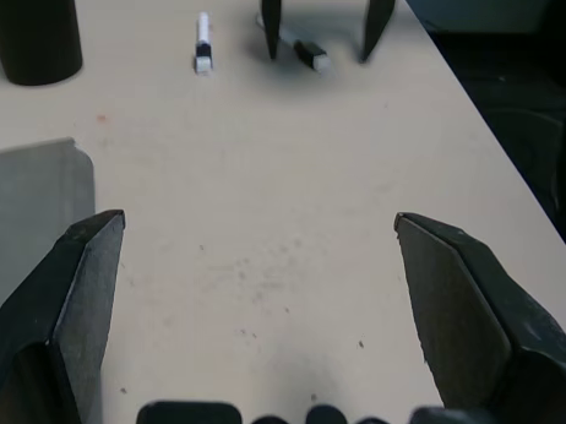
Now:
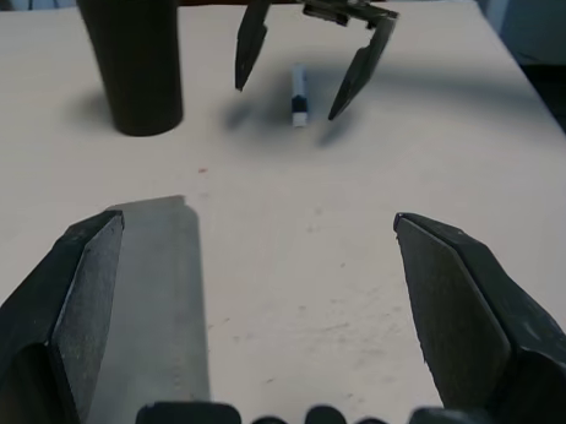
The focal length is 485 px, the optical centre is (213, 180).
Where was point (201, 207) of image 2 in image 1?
[96, 153]
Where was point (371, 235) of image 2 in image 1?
[274, 174]
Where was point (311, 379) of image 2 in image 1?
[210, 316]
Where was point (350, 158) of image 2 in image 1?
[255, 102]
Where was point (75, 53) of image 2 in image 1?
out of view
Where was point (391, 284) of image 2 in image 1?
[292, 220]
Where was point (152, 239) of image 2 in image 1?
[38, 184]
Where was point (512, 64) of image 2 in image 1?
[411, 13]
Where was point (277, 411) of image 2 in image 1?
[174, 351]
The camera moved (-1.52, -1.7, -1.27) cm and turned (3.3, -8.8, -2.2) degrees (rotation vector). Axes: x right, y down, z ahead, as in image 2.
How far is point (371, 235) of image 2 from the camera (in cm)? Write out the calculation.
Match in image 1: (274, 174)
Lens distortion: small
With the camera's turn undone = (274, 174) rotated by (-3.3, 8.8, 2.2) degrees = (352, 206)
Disparity in y = 206 - 235 = -29 px
Pixels from centre = 206 - 180 = 26 px
Depth = (focal length * move down - pixels from centre * move ahead) / disparity = (485 * (-1.7) - 26 * (-1.27)) / (-29) = (-824.5 - (-33.02)) / (-29) = -791.48 / (-29) = 27.3 cm
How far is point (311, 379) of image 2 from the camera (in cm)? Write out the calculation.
Match in image 1: (210, 316)
Lens distortion: small
With the camera's turn undone = (210, 316) rotated by (-3.3, 8.8, 2.2) degrees = (280, 350)
Disparity in x = 280 - 311 = -31 px
Pixels from centre = 280 - 213 = 67 px
Depth = (focal length * move right - pixels from centre * move ahead) / disparity = (485 * (-1.52) - 67 * (-1.27)) / (-31) = (-737.2 - (-85.09)) / (-31) = -652.11 / (-31) = 21.0 cm
